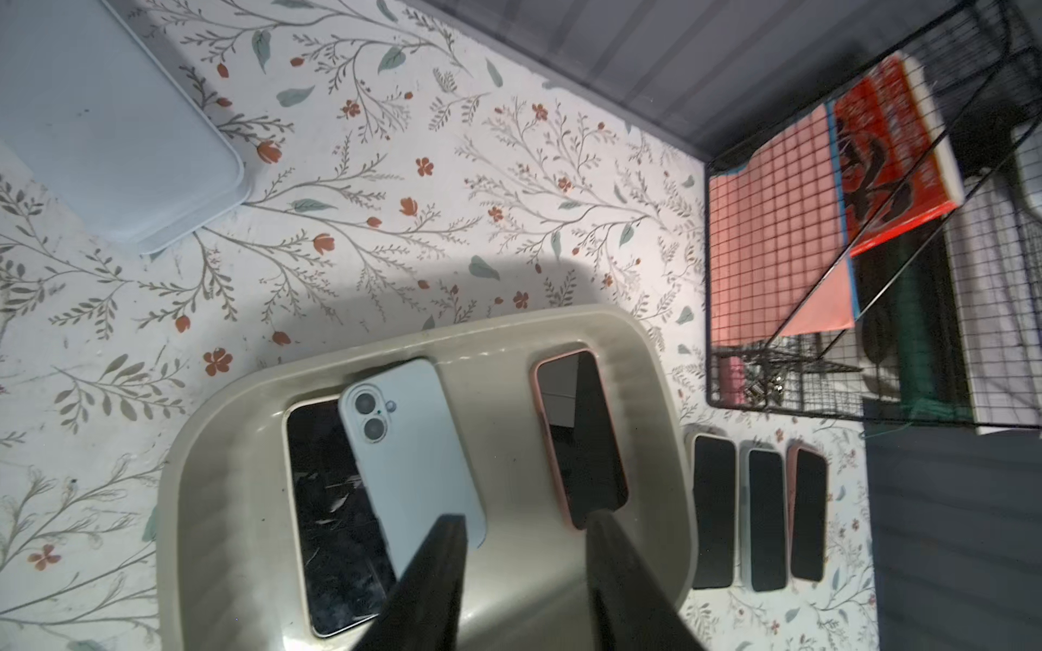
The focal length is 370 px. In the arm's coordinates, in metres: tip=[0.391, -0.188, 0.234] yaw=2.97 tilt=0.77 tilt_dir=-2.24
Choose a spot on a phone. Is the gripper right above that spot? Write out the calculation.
Phone: pixel (396, 414)
Going straight down, the gripper lands at: (407, 447)
Error right in the picture ≈ -0.010 m
Error up in the picture ≈ 0.022 m
Picture right, in the arm's axes = (cos(yaw), sin(yaw)) = (cos(2.97), sin(2.97)) = (-0.985, 0.171)
Picture up, in the arm's axes = (-sin(yaw), cos(yaw)) = (-0.171, -0.985)
Move = error right · picture right + error up · picture up = -0.010 · (-0.985, 0.171) + 0.022 · (-0.171, -0.985) = (0.006, -0.023) m
New position = tip + move = (0.391, -0.188) + (0.006, -0.023) = (0.397, -0.211) m
Length of the move = √(0.006² + (-0.023)²) = 0.024 m
Lined up (within 0.02 m)? 0.024 ≥ 0.02, so no
